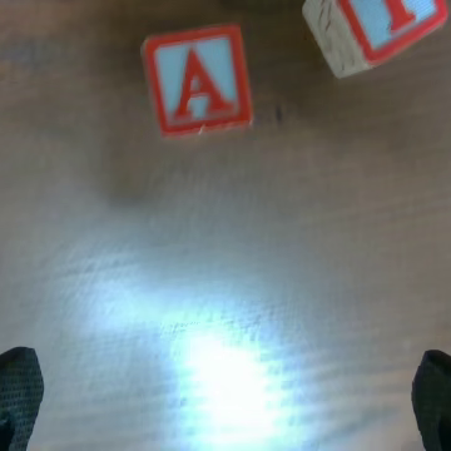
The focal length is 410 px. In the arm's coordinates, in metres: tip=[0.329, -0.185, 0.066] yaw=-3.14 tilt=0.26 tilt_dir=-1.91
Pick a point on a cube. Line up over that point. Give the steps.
Cube: pixel (193, 58)
Going straight down, the gripper lands at: (205, 267)
Offset right in the image ≈ -0.005 m
Offset up in the image ≈ 0.076 m
Image right, in the arm's axes = (cos(yaw), sin(yaw)) = (cos(-3.14), sin(-3.14)) = (-1.000, -0.002)
Image up, in the arm's axes = (-sin(yaw), cos(yaw)) = (0.002, -1.000)
Move = offset right × image right + offset up × image up = -0.005 × (-1.000, -0.002) + 0.076 × (0.002, -1.000) = (0.005, -0.076) m
Target = tip + move = (0.329, -0.185) + (0.005, -0.076) = (0.334, -0.261) m
Length of the move = √(0.005² + (-0.076)²) = 0.076 m
Lined up before moving (within 0.02 m)? 0.076 ≥ 0.02, so no
